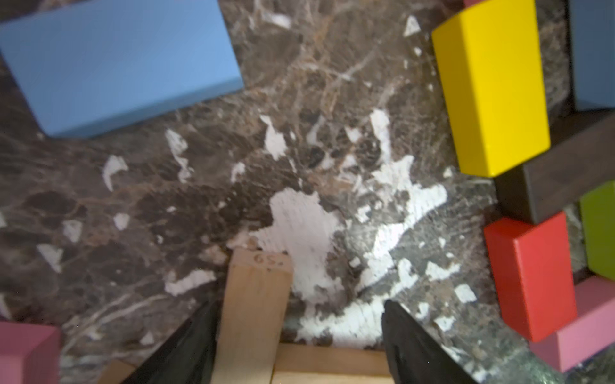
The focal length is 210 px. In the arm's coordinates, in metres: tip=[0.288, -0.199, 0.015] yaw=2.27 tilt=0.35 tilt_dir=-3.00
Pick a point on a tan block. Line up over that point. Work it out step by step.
Tan block: at (253, 316)
Spot straight below the gripper: (297, 301)
Gap right in the image ≈ -0.020 m
Gap up in the image ≈ 0.007 m, ignoring height (the point only appears below the landing spot because of the viewpoint)
Image right, in the arm's axes = (cos(yaw), sin(yaw)) = (cos(2.27), sin(2.27)) = (-0.644, 0.765)
Image up, in the arm's axes = (-sin(yaw), cos(yaw)) = (-0.765, -0.644)
Move = gap right · image right + gap up · image up = -0.020 · (-0.644, 0.765) + 0.007 · (-0.765, -0.644) = (0.008, -0.020) m
New position = tip + move = (0.288, -0.199) + (0.008, -0.020) = (0.296, -0.219) m
Length of the move = √(0.008² + (-0.020)²) = 0.022 m
Lined up before moving (within 0.02 m)? 0.022 ≥ 0.02, so no
